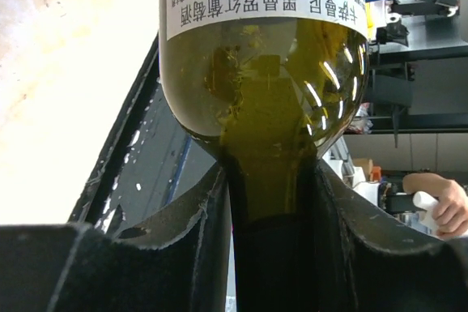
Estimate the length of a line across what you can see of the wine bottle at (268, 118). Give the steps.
Actual span ~ 5.6 cm
Opposite edges: (177, 118), (351, 118)
Span in pixels = 351 - 177 = 174 px
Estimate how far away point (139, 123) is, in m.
0.288
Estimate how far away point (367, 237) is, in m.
0.069
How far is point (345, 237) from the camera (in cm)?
7.8
